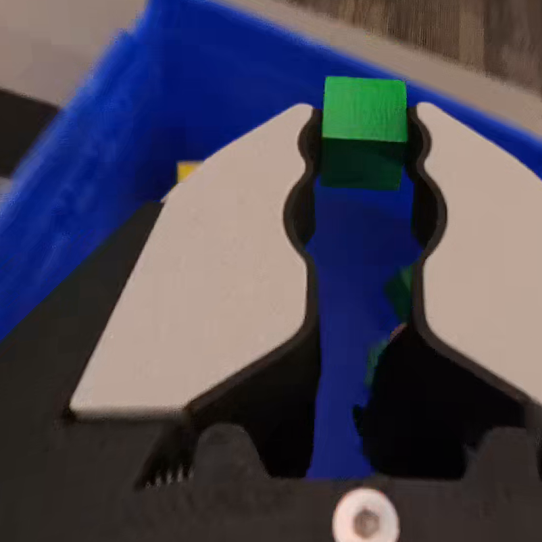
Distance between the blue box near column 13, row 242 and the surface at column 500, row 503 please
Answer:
175 millimeters.
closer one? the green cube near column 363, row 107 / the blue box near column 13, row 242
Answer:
The green cube.
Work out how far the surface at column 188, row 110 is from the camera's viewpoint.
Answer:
291 millimeters.
